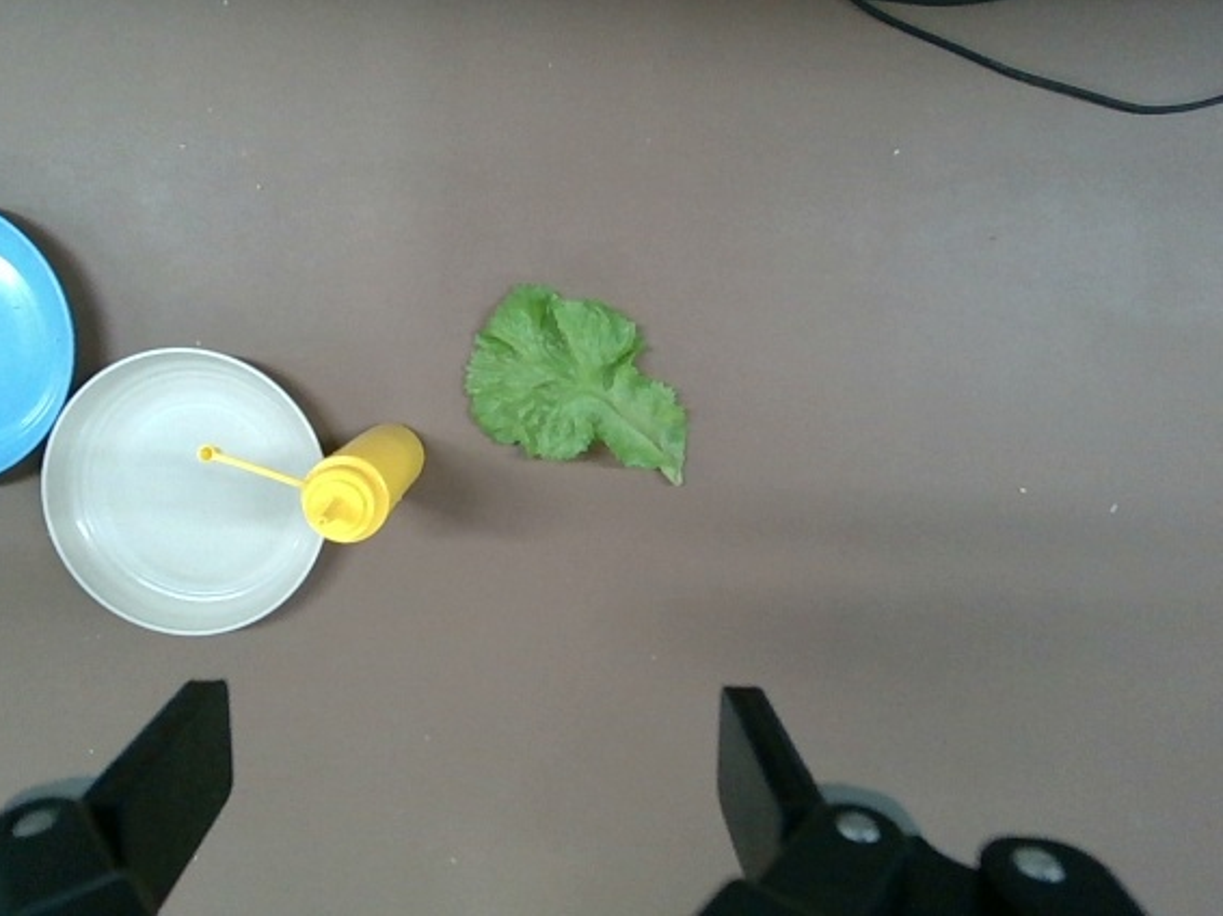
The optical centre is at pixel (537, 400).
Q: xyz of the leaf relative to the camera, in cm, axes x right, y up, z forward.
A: 1.2, 1.3, 56.3
